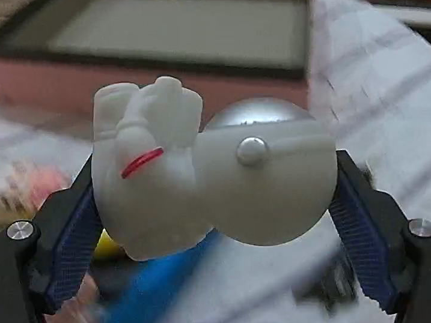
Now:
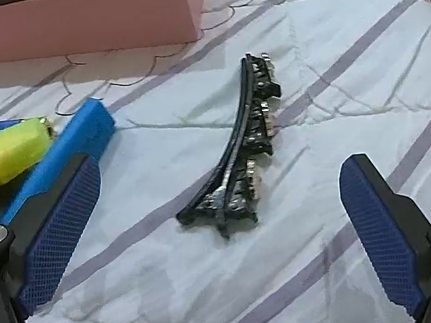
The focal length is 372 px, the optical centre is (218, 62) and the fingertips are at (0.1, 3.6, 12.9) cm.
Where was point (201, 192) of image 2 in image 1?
[312, 274]
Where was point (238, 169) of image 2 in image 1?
[346, 259]
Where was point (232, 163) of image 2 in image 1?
[342, 254]
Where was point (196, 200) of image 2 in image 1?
[308, 280]
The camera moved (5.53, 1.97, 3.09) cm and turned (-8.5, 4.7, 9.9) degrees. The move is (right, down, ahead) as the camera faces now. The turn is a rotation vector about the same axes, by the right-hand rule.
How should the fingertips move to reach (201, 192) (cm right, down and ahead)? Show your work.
In image 1: (312, 274)
Lens distortion: too large to triangulate
Estimated depth ≈ 14.0 cm
Right of the camera ≈ -0.7 cm
Down from the camera ≈ 5.1 cm
Offset = (right, down, depth) - fingertips = (-0.7, 5.1, 14.0) - (0.1, 3.6, 12.9) = (-0.8, 1.5, 1.1) cm
Would the fingertips close on that exact spot? maybe
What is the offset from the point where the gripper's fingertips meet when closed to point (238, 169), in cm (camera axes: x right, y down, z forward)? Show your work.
In image 1: (346, 259)
Lens distortion: too large to triangulate
Estimated depth ≈ 14.4 cm
Right of the camera ≈ 0.8 cm
Down from the camera ≈ 4.3 cm
Offset = (right, down, depth) - fingertips = (0.8, 4.3, 14.4) - (0.1, 3.6, 12.9) = (0.7, 0.7, 1.5) cm
Would the fingertips close on that exact spot? maybe
